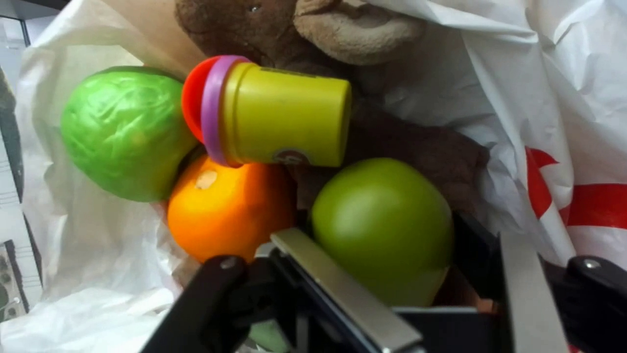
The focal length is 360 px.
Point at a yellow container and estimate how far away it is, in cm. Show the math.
Position in the image: (284, 112)
Edges: (218, 110), (348, 129)
Size in the image = sqrt((348 - 218)^2 + (129 - 110)^2) = 131 px
Actual size ≈ 5.1 cm
Distance = focal length * actual size / size in the image = 360 * 5.1 / 131 = 14.0 cm
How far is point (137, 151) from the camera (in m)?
0.188
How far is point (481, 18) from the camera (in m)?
0.137
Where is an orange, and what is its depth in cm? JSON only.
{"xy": [231, 205], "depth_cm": 18.9}
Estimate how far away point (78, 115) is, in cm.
18.9
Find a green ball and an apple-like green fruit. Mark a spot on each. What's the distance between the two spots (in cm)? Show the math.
Green ball: at (129, 140), depth ≈ 18.5 cm
Apple-like green fruit: at (382, 221), depth ≈ 13.3 cm
Difference in the image plane ≈ 12.5 cm
Depth difference = 18.5 - 13.3 = 5.2 cm
Total distance = sqrt(difference in the image plane^2 + depth difference^2) = sqrt(12.5^2 + 5.2^2) = 13.5 cm
